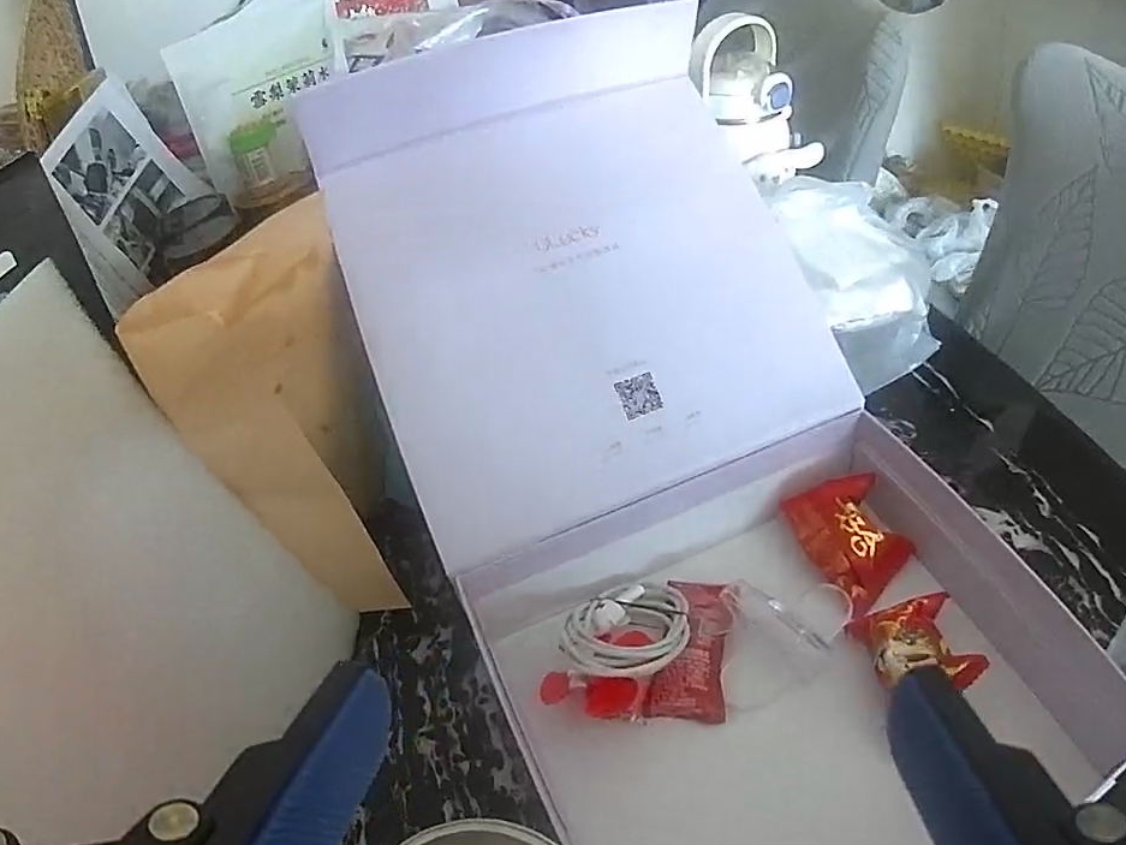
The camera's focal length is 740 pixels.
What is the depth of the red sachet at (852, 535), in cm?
37.0
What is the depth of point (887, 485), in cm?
36.7
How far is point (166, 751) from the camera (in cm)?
22.2
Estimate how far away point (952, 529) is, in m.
0.332
